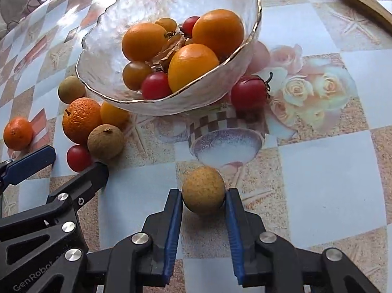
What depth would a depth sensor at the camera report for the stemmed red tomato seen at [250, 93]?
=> Roughly 127 mm.
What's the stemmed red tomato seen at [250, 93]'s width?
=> Roughly 24 mm.
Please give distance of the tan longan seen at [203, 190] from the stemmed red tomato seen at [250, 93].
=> Roughly 62 mm.
